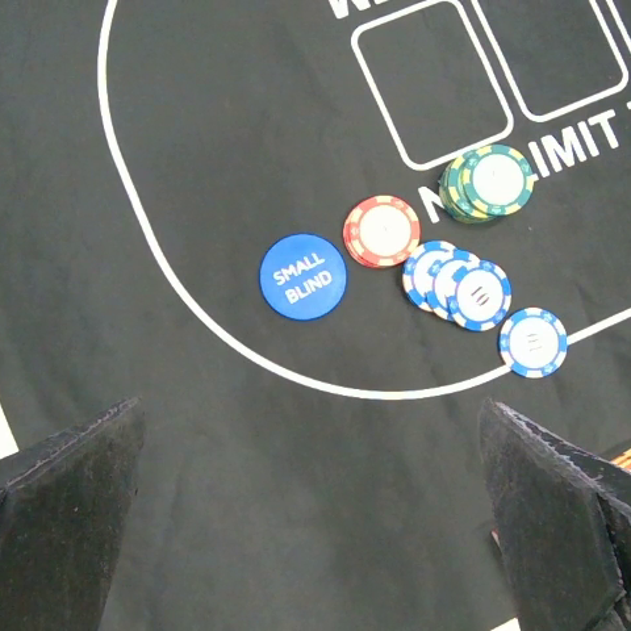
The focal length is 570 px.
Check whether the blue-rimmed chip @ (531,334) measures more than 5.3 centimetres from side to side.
No
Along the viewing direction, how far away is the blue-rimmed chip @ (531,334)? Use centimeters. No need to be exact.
32 centimetres
